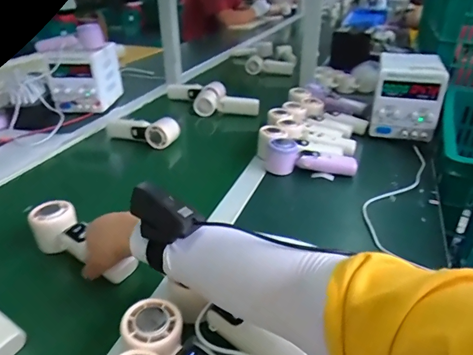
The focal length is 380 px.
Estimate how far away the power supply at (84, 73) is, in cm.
102.9
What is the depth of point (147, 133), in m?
0.82
